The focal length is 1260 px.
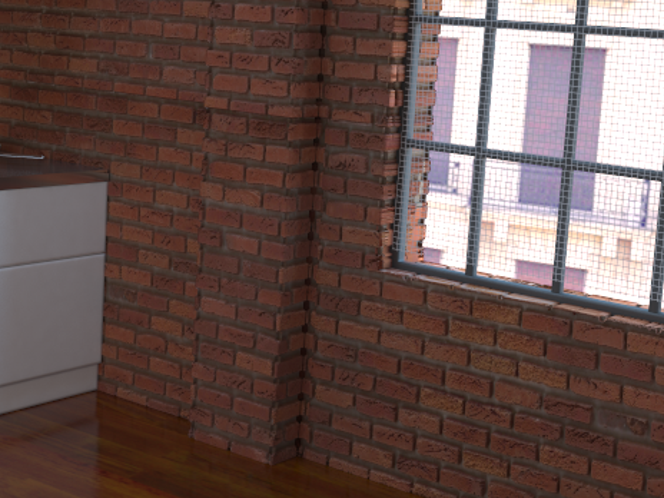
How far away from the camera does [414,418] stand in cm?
402

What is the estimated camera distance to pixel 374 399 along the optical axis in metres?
4.12

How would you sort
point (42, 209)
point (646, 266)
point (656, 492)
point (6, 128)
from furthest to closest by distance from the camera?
point (646, 266), point (6, 128), point (42, 209), point (656, 492)

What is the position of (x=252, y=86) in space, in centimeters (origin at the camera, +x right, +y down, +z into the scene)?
(-26, -53, 411)

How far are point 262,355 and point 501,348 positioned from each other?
2.81ft

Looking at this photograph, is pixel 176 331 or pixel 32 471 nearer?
pixel 32 471

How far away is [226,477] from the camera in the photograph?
4.11 metres

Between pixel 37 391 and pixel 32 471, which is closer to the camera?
pixel 32 471

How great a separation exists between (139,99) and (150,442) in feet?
4.11

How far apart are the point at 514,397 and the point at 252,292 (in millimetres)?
965

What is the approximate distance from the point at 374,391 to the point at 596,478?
81 cm

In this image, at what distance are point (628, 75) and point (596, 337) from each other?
148 inches

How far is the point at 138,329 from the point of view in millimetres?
4787

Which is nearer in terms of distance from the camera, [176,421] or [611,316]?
[611,316]

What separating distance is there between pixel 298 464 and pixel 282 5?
1.52m

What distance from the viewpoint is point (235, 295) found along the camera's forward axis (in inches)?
168

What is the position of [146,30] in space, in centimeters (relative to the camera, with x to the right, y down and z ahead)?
(-67, -80, 458)

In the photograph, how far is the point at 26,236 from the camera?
14.9 ft

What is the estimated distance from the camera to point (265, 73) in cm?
409

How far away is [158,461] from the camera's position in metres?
4.22

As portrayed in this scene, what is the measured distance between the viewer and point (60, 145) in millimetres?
4934

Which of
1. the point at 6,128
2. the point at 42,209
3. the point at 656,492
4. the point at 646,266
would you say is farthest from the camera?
the point at 646,266

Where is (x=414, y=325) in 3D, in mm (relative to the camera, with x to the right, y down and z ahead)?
(260, 240, 3982)
